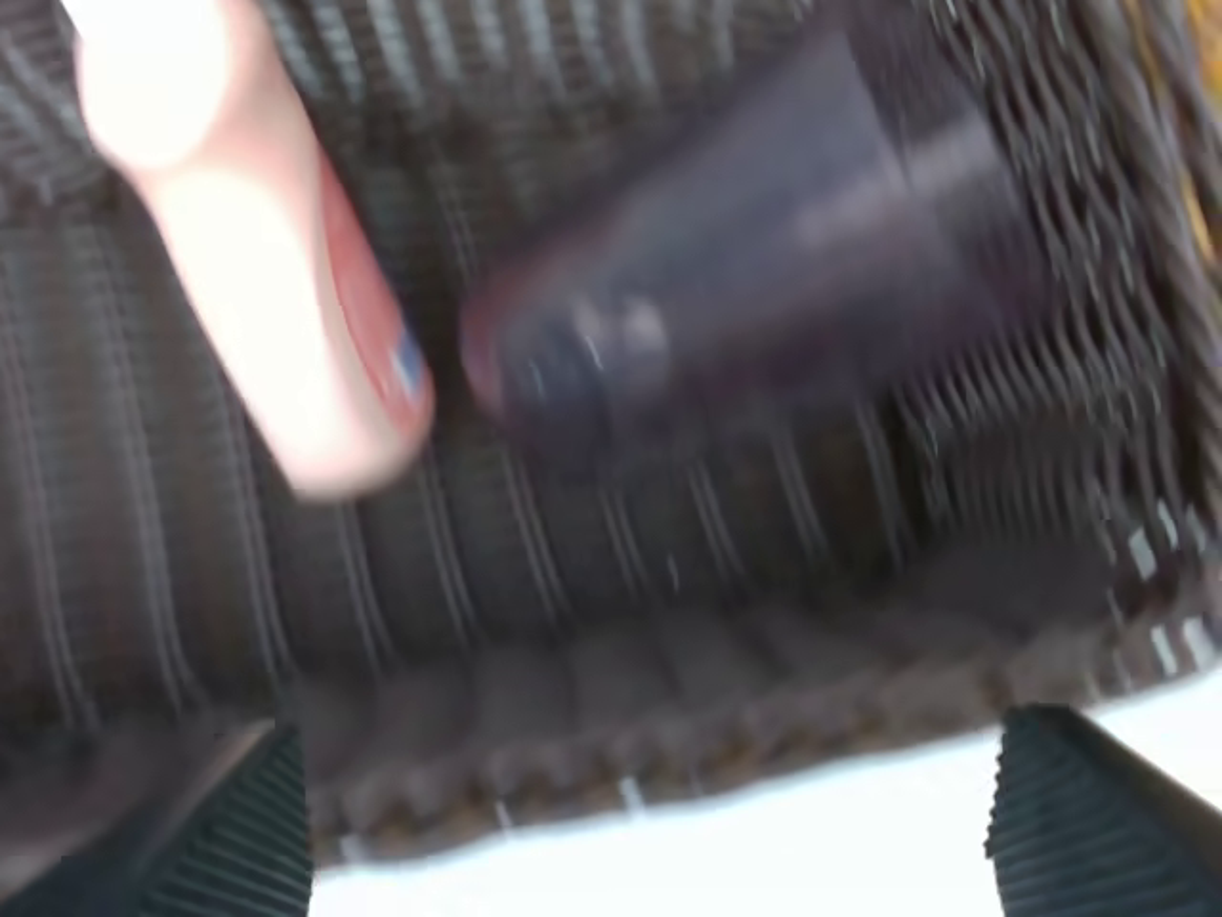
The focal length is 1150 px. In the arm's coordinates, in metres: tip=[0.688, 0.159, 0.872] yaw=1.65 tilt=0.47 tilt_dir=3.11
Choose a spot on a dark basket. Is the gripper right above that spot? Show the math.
Dark basket: pixel (489, 621)
Spot straight below the gripper: (597, 631)
Error right in the image ≈ -0.026 m
Error up in the image ≈ 0.002 m
Image right, in the arm's axes = (cos(yaw), sin(yaw)) = (cos(1.65), sin(1.65)) = (-0.079, 0.997)
Image up, in the arm's axes = (-sin(yaw), cos(yaw)) = (-0.997, -0.079)
Move = error right × image right + error up × image up = -0.026 × (-0.079, 0.997) + 0.002 × (-0.997, -0.079) = (0.000, -0.026) m
New position = tip + move = (0.688, 0.159) + (0.000, -0.026) = (0.688, 0.133) m
Length of the move = √(0.000² + (-0.026)²) = 0.026 m
Lined up (within 0.02 m)? 0.026 ≥ 0.02, so no
